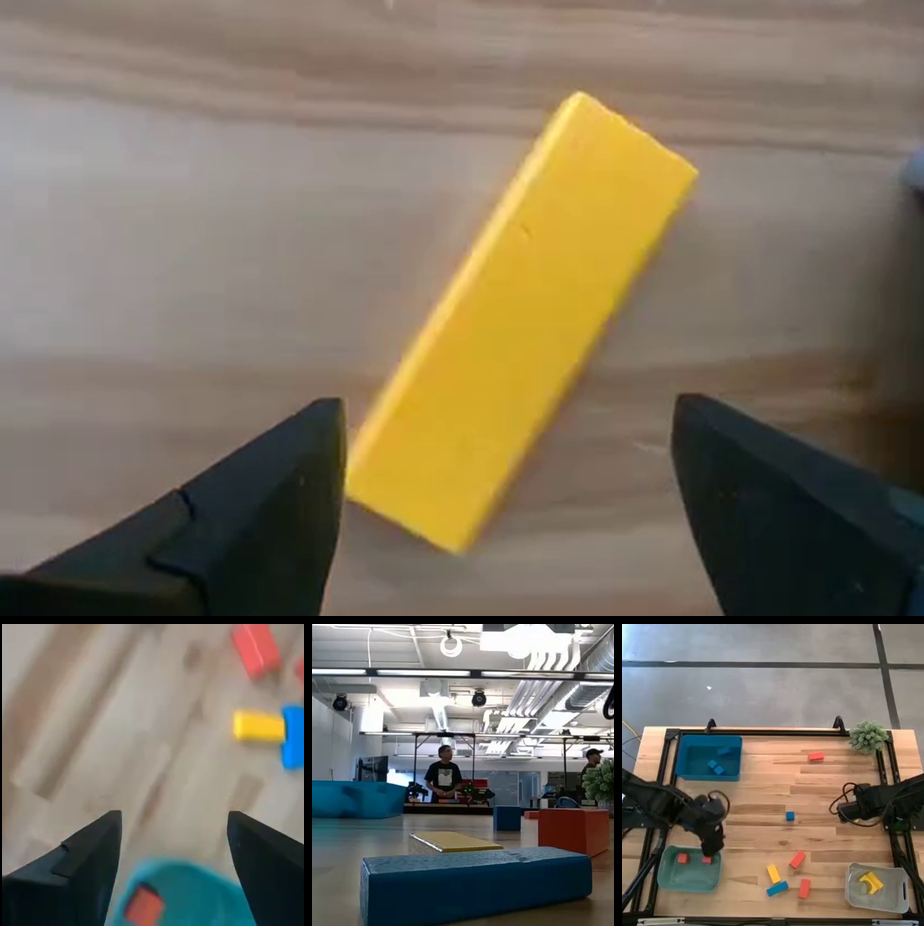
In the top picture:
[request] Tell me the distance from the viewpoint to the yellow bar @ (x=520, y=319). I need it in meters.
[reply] About 0.14 meters from the camera.
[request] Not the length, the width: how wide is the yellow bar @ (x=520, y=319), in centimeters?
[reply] I'd estimate 3 centimeters.
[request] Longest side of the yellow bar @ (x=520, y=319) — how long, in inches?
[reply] I'd say 4 inches.
